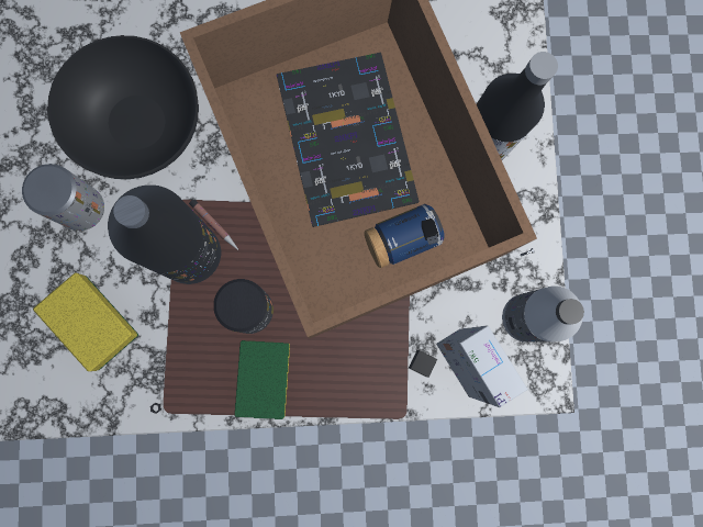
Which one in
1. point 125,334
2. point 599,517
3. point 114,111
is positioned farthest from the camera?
point 599,517

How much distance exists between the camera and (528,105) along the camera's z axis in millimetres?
796

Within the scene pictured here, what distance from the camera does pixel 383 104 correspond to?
1011mm

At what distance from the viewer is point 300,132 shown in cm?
100.1

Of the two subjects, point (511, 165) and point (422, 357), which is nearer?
point (422, 357)

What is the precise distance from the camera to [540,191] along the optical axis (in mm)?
1021

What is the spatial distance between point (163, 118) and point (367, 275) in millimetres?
370

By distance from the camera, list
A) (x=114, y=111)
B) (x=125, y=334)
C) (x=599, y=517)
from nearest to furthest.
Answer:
(x=125, y=334) → (x=114, y=111) → (x=599, y=517)

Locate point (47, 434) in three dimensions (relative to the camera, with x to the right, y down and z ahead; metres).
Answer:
(-0.412, 0.231, 0.952)

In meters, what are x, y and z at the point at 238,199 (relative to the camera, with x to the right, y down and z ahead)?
(-0.161, -0.092, 1.001)

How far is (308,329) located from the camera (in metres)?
0.81

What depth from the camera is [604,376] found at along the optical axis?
1.66 metres

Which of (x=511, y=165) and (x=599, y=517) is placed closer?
(x=511, y=165)

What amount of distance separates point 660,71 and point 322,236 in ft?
3.99

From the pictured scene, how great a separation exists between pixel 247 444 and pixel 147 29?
960mm

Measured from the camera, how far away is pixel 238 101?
3.323 ft

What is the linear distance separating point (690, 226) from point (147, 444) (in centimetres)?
140.6

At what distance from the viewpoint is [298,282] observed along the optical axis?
985 mm

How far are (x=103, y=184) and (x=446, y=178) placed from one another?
490 mm

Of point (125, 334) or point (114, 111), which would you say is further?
point (114, 111)

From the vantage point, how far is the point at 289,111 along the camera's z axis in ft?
3.29

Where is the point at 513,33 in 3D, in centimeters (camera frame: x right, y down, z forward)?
(24.5, -34.8, 104.9)

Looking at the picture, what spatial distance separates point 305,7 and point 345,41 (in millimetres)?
150
